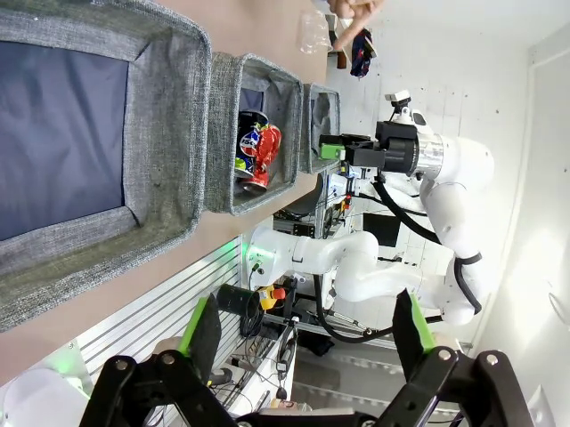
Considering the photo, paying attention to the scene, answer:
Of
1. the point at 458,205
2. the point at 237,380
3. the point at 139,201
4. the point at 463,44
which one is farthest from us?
the point at 463,44

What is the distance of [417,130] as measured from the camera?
0.520 metres

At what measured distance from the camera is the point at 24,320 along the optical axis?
0.493 feet

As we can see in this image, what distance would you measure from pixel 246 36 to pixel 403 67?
3.196 m

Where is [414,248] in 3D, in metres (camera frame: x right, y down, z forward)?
(1.410, 0.345, 3.413)

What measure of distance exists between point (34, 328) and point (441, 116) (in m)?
3.636

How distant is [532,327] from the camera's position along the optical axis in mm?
2109

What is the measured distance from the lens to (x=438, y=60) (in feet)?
9.662

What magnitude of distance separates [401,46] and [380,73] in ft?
1.308

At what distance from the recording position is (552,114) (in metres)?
2.157

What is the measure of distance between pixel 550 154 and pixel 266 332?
2.874 meters

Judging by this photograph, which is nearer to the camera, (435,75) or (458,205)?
(458,205)

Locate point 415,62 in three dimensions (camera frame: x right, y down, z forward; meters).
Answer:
(1.381, -1.688, 3.044)

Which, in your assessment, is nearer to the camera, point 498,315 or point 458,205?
point 458,205

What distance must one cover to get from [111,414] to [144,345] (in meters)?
0.616

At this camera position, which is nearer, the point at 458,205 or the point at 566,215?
the point at 458,205

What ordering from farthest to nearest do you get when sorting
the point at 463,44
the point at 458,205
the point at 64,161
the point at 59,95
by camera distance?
the point at 463,44, the point at 458,205, the point at 64,161, the point at 59,95

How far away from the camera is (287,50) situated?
0.700 metres

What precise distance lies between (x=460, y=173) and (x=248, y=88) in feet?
1.375

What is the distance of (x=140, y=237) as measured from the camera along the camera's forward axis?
31.8cm

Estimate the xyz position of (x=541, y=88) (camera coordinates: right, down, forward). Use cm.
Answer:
(256.8, -131.1, 234.2)

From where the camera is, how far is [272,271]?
3.299 ft

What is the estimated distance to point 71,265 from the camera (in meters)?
0.232
